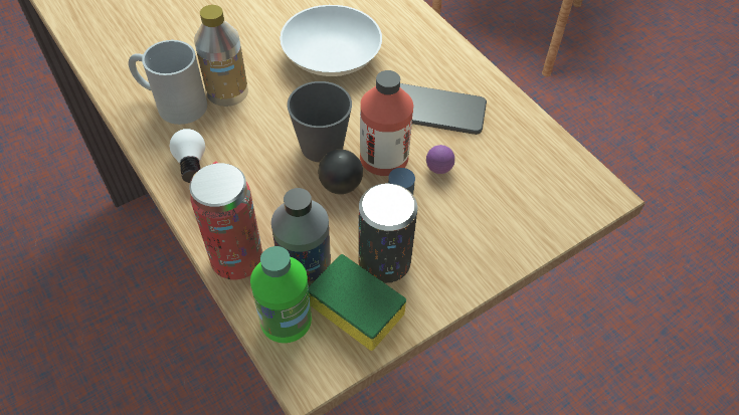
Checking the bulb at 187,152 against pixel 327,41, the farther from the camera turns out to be pixel 327,41.
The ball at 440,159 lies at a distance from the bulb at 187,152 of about 33.5 cm.
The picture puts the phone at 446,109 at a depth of 102.4 cm.
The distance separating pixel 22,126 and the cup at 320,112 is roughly 135.7 cm.
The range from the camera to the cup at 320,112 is 97.6 cm.
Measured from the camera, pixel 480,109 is 102.5 cm away.
